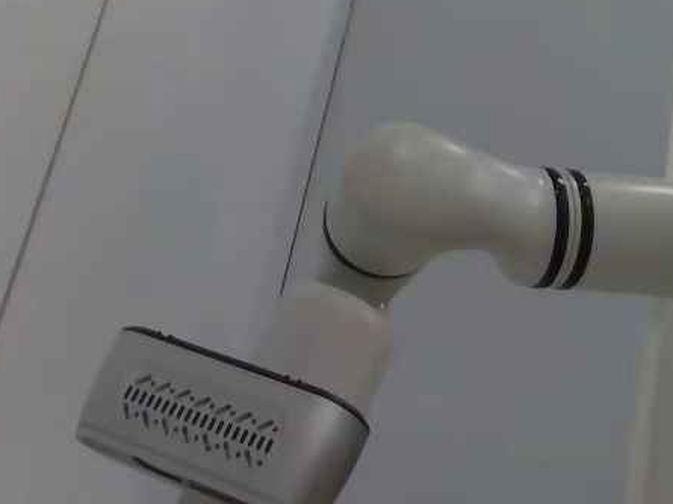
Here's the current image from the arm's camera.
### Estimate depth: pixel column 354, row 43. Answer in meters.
Close to 1.109 meters.

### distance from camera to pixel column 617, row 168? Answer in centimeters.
Roughly 92.7 centimeters from the viewpoint.

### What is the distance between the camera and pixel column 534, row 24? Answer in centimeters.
Roughly 102.0 centimeters.

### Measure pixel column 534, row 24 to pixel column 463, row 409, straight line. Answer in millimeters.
Around 430 millimeters, point to point.

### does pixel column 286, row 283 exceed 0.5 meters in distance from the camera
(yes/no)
yes

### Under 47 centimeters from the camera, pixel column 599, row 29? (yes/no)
no

